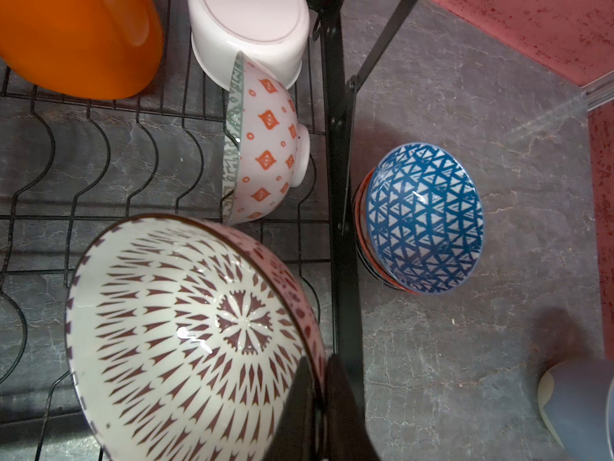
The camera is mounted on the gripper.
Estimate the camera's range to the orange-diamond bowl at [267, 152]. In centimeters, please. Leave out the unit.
16
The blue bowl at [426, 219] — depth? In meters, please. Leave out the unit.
0.26
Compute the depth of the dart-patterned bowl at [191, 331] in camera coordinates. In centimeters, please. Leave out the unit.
14
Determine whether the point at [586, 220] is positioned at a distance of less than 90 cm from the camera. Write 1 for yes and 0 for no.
1
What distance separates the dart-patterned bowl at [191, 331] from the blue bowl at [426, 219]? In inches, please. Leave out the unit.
9
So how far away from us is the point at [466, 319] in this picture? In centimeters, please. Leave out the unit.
31
